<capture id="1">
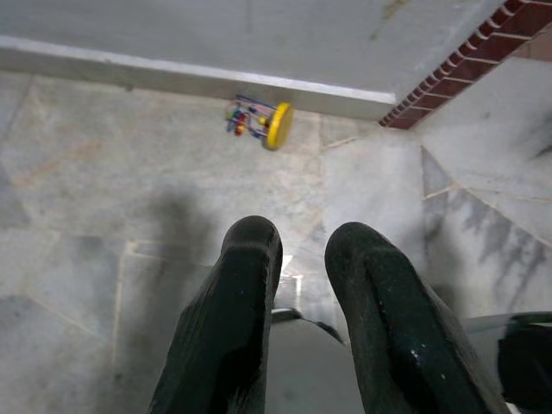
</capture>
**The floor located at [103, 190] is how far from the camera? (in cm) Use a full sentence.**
The distance from the camera to the floor located at [103, 190] comes out to 65.1cm.

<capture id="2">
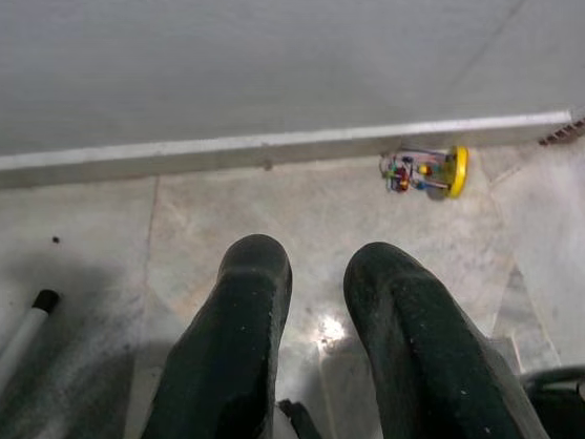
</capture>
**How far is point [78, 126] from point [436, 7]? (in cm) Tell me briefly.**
distance from point [78, 126] to point [436, 7] is roughly 41.4cm

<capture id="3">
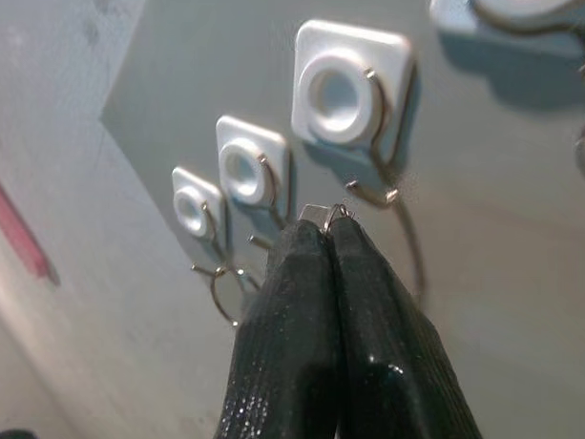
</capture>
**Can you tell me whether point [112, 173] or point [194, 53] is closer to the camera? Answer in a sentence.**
Looking at point [112, 173] and point [194, 53], the camera sits closer to point [194, 53].

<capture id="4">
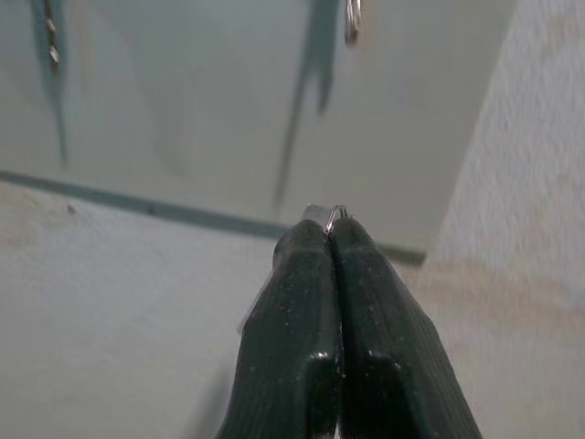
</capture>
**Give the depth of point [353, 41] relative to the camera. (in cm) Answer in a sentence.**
From where the picture was taken, point [353, 41] is about 14.6cm away.

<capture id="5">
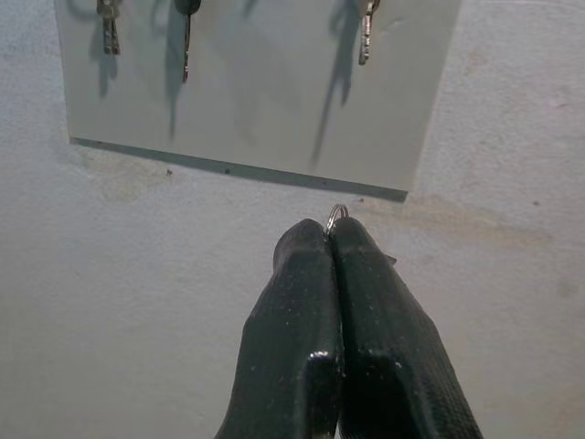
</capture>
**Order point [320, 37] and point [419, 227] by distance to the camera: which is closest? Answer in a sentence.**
Of point [320, 37] and point [419, 227], the shallower in depth is point [320, 37].

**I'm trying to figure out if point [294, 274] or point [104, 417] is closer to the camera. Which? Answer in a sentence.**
Of point [294, 274] and point [104, 417], the camera is closer to point [294, 274].

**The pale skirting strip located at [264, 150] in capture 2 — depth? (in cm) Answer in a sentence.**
Looking through the camera, the pale skirting strip located at [264, 150] in capture 2 is about 64.6cm away.

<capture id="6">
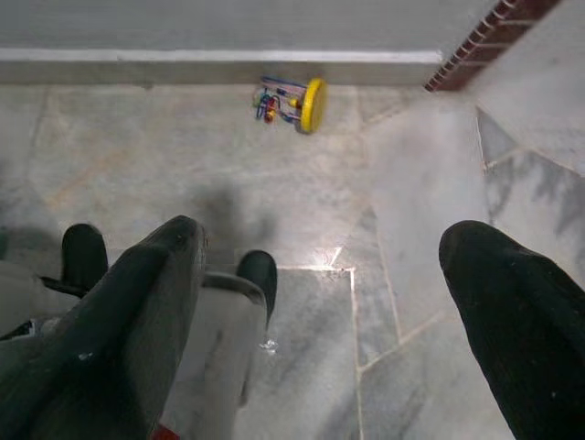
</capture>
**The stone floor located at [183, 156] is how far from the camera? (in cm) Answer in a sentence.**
The distance from the camera to the stone floor located at [183, 156] is 65.4cm.

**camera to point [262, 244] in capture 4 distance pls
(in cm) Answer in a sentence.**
From where the picture was taken, point [262, 244] in capture 4 is about 20.1cm away.

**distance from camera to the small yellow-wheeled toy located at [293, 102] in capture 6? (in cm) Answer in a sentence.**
The distance from the camera to the small yellow-wheeled toy located at [293, 102] in capture 6 comes out to 64.9cm.

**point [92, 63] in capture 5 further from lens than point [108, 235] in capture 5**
Nope.

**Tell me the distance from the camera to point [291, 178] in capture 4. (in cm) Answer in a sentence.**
The estimated depth of point [291, 178] in capture 4 from the camera is 17.7cm.

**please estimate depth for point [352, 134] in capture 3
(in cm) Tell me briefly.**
Measured from the camera, point [352, 134] in capture 3 is 12.1cm away.

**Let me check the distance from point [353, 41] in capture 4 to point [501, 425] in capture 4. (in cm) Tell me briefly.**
Point [353, 41] in capture 4 and point [501, 425] in capture 4 are 23.8cm apart.

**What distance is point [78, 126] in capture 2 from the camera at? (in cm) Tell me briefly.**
Point [78, 126] in capture 2 appears at a camera distance of 51.2cm.

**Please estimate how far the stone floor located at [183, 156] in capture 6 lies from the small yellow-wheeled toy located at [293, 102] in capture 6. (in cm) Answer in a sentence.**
As the crow flies, the stone floor located at [183, 156] in capture 6 to the small yellow-wheeled toy located at [293, 102] in capture 6 is 21.4cm.

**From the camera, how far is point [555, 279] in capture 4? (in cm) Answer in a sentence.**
Relative to the camera, point [555, 279] in capture 4 sits at a depth of 18.0cm.

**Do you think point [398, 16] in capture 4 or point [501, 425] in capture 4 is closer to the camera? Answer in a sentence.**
Comparing point [398, 16] in capture 4 and point [501, 425] in capture 4, the smaller distance from the camera belongs to point [398, 16] in capture 4.

